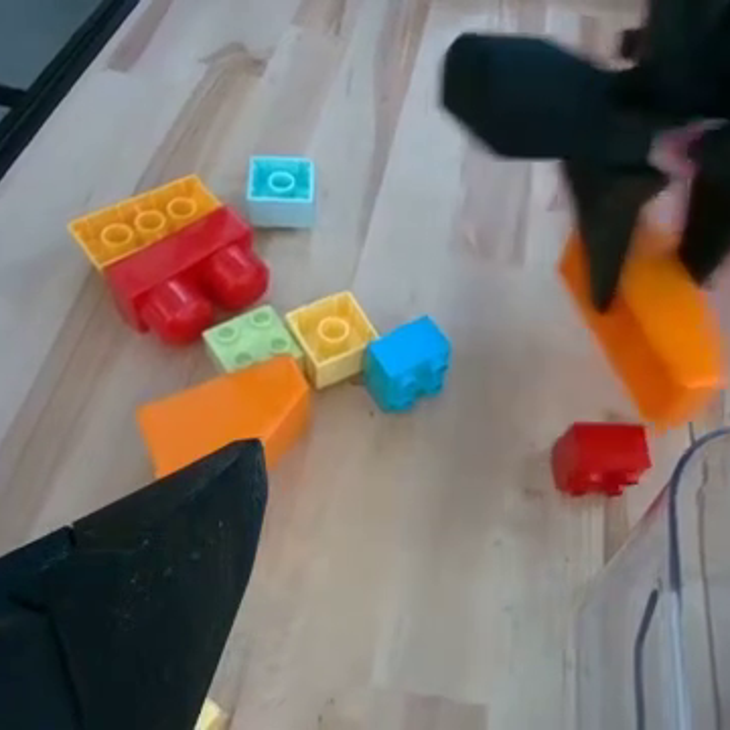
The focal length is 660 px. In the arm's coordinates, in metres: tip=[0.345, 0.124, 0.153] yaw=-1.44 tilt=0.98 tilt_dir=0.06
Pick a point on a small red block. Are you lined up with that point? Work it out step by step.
Small red block: pixel (599, 457)
Going straight down, the gripper lands at: (438, 670)
Offset right in the picture ~ 0.062 m
Offset up in the picture ~ 0.078 m
Picture right, in the arm's axes = (cos(yaw), sin(yaw)) = (cos(-1.44), sin(-1.44)) = (0.130, -0.991)
Picture up, in the arm's axes = (-sin(yaw), cos(yaw)) = (0.991, 0.130)
Move = offset right * picture right + offset up * picture up = 0.062 * (0.130, -0.991) + 0.078 * (0.991, 0.130) = (0.085, -0.051) m
New position = tip + move = (0.345, 0.124) + (0.085, -0.051) = (0.430, 0.073) m
Length of the move = sqrt(0.085**2 + (-0.051)**2) = 0.099 m
Lined up (within 0.02 m)? 0.099 >= 0.02, so no
